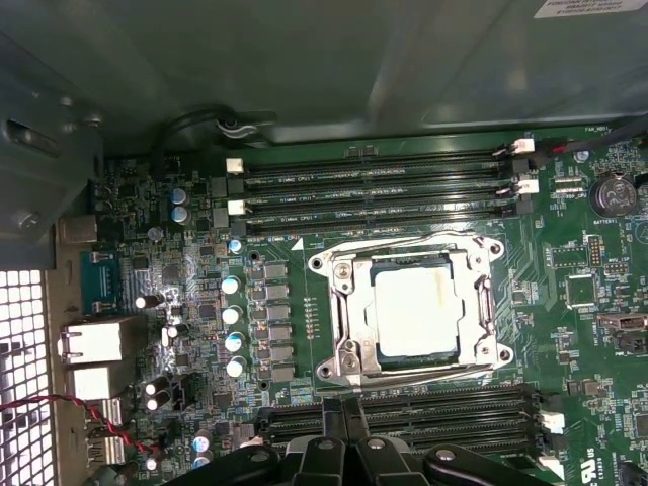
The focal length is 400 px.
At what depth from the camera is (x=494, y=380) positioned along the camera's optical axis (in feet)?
0.683

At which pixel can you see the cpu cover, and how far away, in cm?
[483,308], 20.4 cm

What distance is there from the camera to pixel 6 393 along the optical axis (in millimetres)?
145

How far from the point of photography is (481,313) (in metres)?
0.203

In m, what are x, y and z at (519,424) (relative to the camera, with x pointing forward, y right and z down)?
(0.203, 0.100, 0.091)

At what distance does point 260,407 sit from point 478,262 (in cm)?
13.4

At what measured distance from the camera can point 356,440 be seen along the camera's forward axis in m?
0.116

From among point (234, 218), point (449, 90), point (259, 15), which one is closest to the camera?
point (259, 15)

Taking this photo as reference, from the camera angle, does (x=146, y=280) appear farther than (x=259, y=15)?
Yes

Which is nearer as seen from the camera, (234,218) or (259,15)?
(259,15)

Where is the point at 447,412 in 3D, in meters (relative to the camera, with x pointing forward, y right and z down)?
(0.204, 0.063, 0.085)

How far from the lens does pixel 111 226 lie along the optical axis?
0.197 metres

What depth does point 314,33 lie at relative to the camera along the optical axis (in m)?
0.118

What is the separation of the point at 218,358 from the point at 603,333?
0.204 m

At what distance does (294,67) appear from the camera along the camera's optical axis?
0.453 ft

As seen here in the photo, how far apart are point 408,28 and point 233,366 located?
16.2cm

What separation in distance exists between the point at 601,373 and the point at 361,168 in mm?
168

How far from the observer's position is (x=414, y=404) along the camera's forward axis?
20.4 cm
